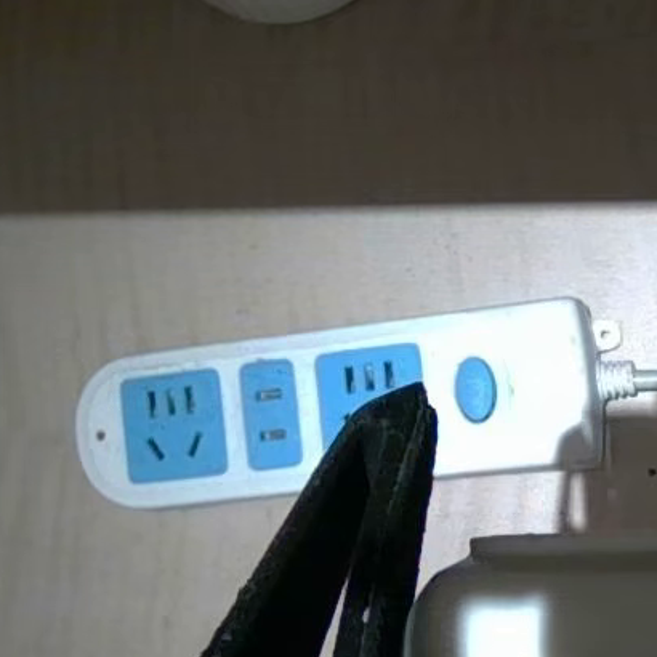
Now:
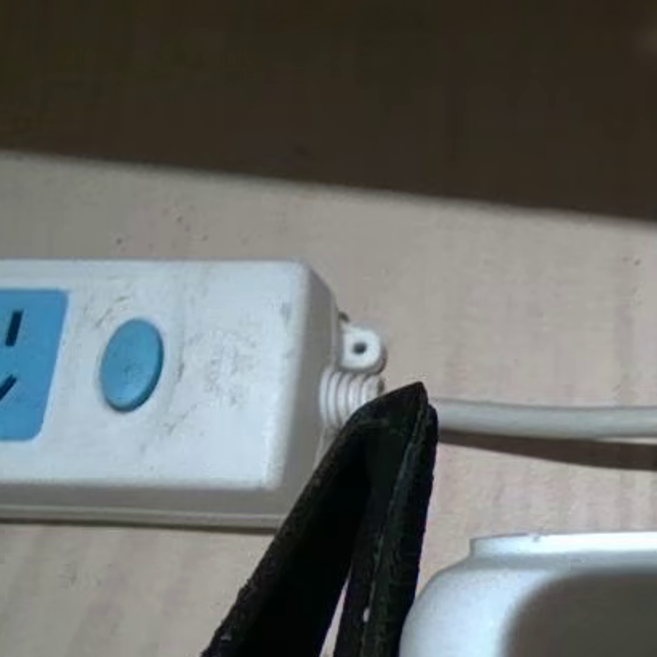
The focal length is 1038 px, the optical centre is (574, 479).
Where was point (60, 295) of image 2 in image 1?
[412, 346]
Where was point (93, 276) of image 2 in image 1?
[431, 329]
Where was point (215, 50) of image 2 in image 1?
[435, 97]
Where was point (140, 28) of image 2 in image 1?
[371, 85]
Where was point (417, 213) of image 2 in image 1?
[620, 218]
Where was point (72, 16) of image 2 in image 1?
[315, 82]
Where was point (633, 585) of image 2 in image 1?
on the gripper
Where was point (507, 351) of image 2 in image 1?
out of view
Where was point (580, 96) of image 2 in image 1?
out of view
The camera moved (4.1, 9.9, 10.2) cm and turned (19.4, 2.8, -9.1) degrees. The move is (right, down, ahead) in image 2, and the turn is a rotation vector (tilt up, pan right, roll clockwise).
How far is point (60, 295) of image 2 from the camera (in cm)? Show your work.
Same point in image 1: (412, 346)
Lens distortion: small
Without the rotation = (412, 346) rotated by (-19.4, -2.8, 9.1) degrees = (353, 671)
Disparity in y = 671 - 295 = 376 px
Pixels from centre = 671 - 479 = 192 px
Depth = (focal length · move down - pixels from centre · move ahead) / disparity = (1038 · 9.9 - 192 · 10.2) / 376 = (10276.2 - 1958.4) / 376 = 8317.8 / 376 = 22.1 cm
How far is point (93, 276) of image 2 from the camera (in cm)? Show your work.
Same point in image 1: (431, 329)
Lens distortion: small
Without the rotation = (431, 329) rotated by (-19.4, -2.8, 9.1) degrees = (375, 657)
Disparity in y = 657 - 276 = 381 px
Pixels from centre = 657 - 479 = 178 px
Depth = (focal length · move down - pixels from centre · move ahead) / disparity = (1038 · 9.9 - 178 · 10.2) / 381 = (10276.2 - 1815.6) / 381 = 8460.6 / 381 = 22.2 cm
